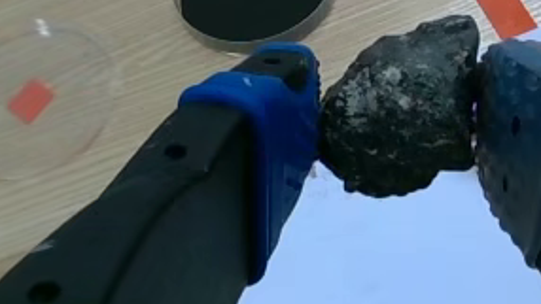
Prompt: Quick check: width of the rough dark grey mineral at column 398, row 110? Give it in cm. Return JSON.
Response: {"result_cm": 2.7}

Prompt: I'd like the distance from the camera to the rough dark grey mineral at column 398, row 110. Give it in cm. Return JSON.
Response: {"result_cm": 12.9}

